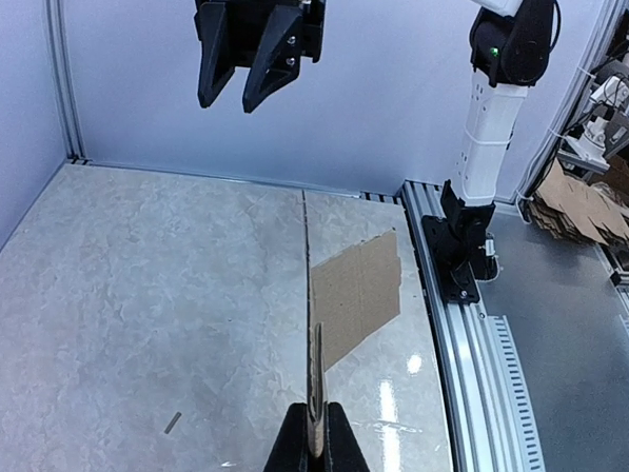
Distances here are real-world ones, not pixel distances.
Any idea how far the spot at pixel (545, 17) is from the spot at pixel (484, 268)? It comes to 442mm.
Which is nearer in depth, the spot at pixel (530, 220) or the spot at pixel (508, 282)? It's the spot at pixel (508, 282).
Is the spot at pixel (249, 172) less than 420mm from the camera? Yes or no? No.
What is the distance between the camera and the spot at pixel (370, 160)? Somewhere near 749mm.
